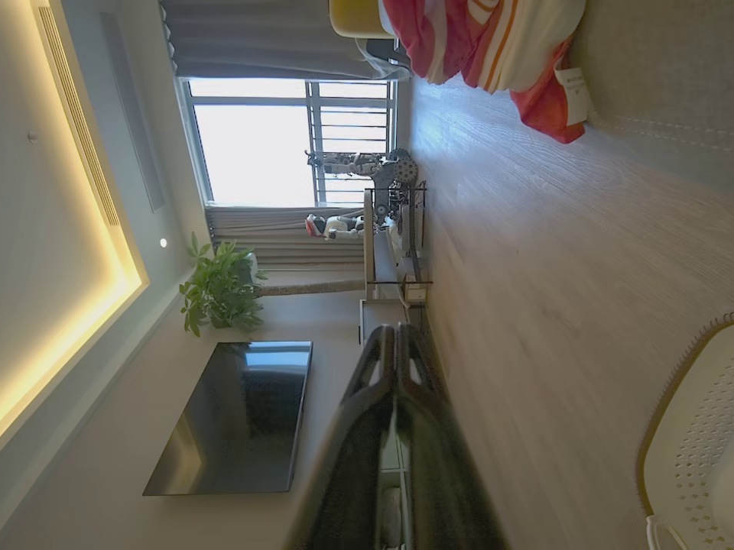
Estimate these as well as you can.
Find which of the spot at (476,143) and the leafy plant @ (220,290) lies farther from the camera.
The leafy plant @ (220,290).

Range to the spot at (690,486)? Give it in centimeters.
38.8 cm.

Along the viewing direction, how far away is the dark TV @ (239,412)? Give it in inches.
100.3 in.

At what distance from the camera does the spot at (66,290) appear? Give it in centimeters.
301.2 cm.

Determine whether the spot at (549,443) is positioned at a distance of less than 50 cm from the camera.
No.

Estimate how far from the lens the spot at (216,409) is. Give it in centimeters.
262.1 cm.

